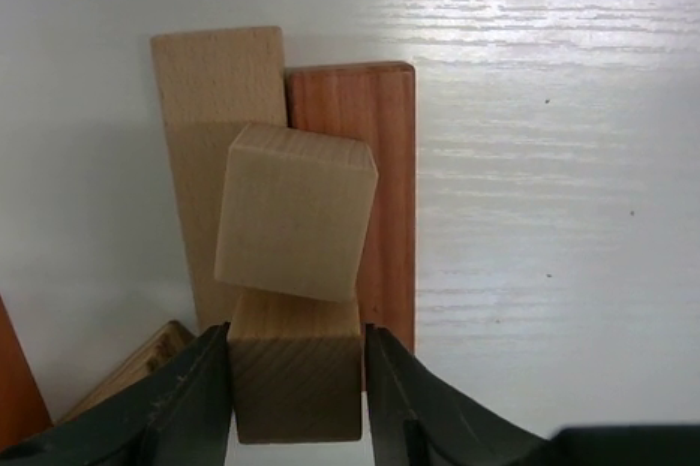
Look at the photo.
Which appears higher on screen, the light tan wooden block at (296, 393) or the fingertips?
The fingertips.
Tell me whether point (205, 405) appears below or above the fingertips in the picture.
Below.
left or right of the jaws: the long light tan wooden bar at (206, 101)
left
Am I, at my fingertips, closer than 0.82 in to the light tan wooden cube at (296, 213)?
No.
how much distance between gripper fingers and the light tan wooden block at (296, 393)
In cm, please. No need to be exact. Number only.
2
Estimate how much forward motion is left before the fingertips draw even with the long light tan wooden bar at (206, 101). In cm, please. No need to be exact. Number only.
4
